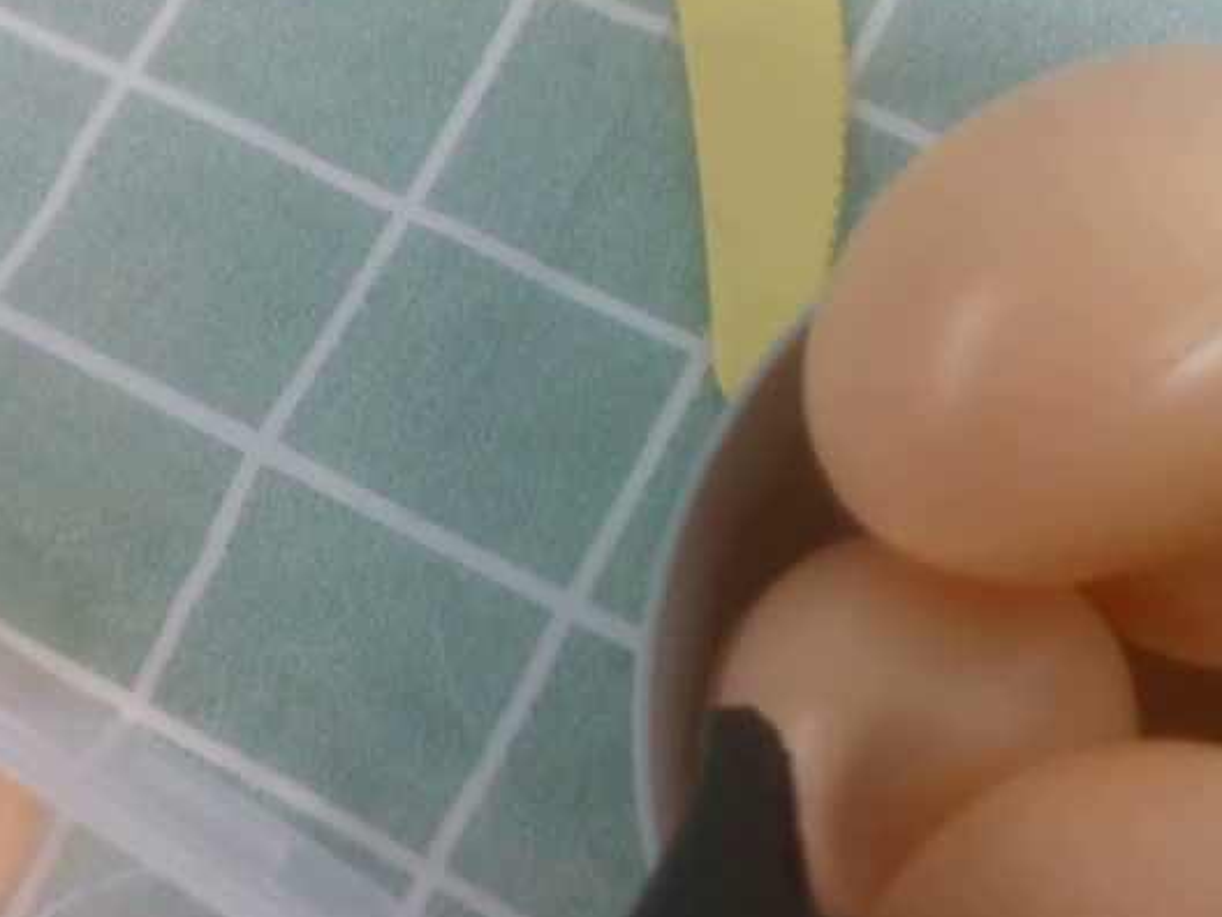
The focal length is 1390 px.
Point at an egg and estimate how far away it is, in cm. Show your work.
Pixel: (1077, 369)
Endpoints: (1077, 65), (1077, 580)
Size in pixels = 580 - 65 = 515 px
True size ≈ 4.4 cm
Distance from the camera = focal length × true size / size in pixels = 1390 × 4.4 / 515 = 11.9 cm
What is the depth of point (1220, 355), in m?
0.11
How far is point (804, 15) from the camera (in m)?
0.18
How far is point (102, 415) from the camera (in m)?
0.19
